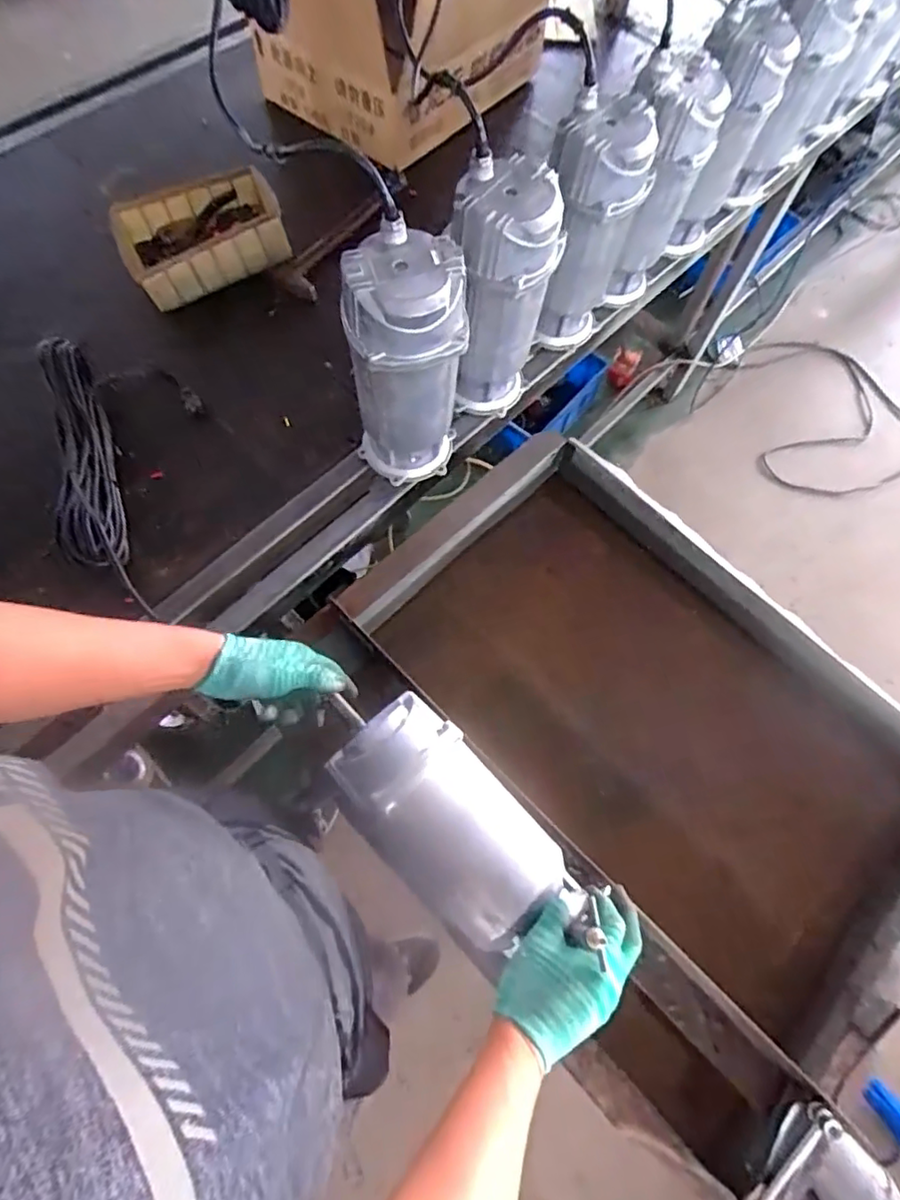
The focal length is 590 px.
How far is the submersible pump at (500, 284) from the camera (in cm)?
76.4
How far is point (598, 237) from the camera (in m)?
0.763
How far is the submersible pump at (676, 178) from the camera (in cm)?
85.5
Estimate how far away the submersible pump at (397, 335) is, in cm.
71.2
